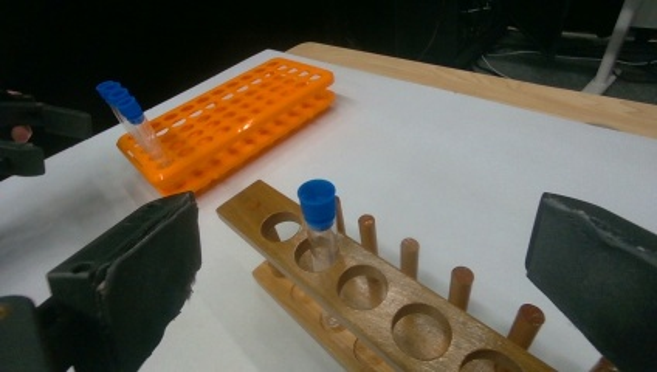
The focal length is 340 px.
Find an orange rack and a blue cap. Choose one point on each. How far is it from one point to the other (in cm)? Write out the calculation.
Orange rack: at (220, 129), depth ~ 36.5 cm
Blue cap: at (315, 192), depth ~ 14.5 cm
Difference in the image plane ~ 12.8 cm
Depth difference = 36.5 - 14.5 = 22.0 cm
Total distance = sqrt(difference in the image plane**2 + depth difference**2) = sqrt(12.8**2 + 22.0**2) = 25.5 cm
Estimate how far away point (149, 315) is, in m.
0.065
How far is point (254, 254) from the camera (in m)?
0.286
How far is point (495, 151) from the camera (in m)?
0.328
